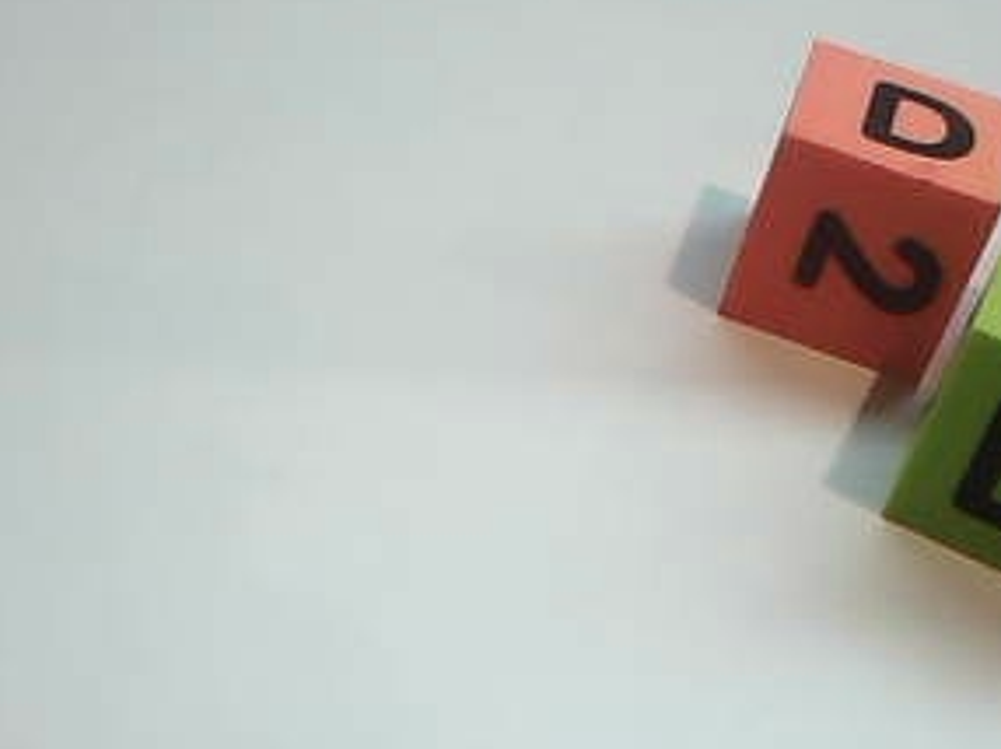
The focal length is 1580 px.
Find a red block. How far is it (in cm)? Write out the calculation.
Pixel: (887, 176)
Opposite edges: (824, 352), (926, 76)
Size in pixels = √((926 - 824)² + (352 - 76)²) = 294 px
Actual size ≈ 6.9 cm
Depth = focal length · actual size / size in pixels = 1580 · 6.9 / 294 = 37.1 cm
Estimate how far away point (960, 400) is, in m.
0.31
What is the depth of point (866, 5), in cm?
53.2
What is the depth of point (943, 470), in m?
0.32
